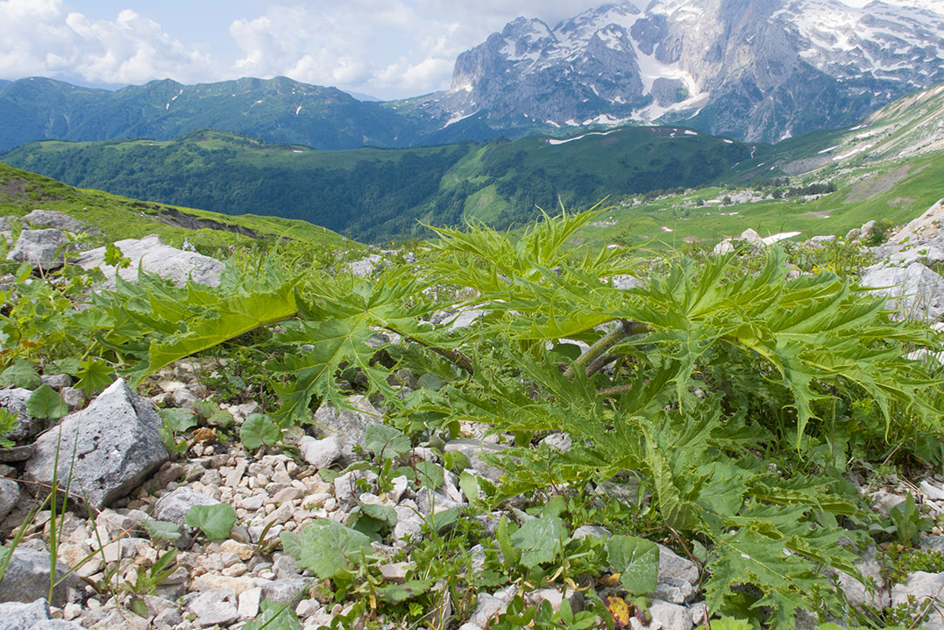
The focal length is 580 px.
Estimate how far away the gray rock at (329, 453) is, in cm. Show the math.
Edge pixels: (302, 456), (354, 454)
Physical size ≈ 32.7 cm
Size in the image = √((354 − 302)² + (456 − 454)²) = 52 px
Depth = focal length × physical size ÷ size in the image = 580 × 32.7 ÷ 52 = 364.7 cm
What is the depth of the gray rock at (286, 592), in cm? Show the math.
Edge pixels: (261, 587), (312, 580)
Physical size ≈ 23.1 cm
Size in the image = √((312 − 261)² + (587 − 580)²) = 51 px
Depth = focal length × physical size ÷ size in the image = 580 × 23.1 ÷ 51 = 262.7 cm
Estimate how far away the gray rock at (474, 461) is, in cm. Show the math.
Edge pixels: (445, 444), (503, 473)
Physical size ≈ 41.7 cm
Size in the image = √((503 − 445)² + (473 − 444)²) = 65 px
Depth = focal length × physical size ÷ size in the image = 580 × 41.7 ÷ 65 = 372.1 cm
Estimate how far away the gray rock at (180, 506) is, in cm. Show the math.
Edge pixels: (153, 514), (219, 501)
Physical size ≈ 35.7 cm
Size in the image = √((219 − 153)² + (514 − 501)²) = 67 px
Depth = focal length × physical size ÷ size in the image = 580 × 35.7 ÷ 67 = 309.0 cm
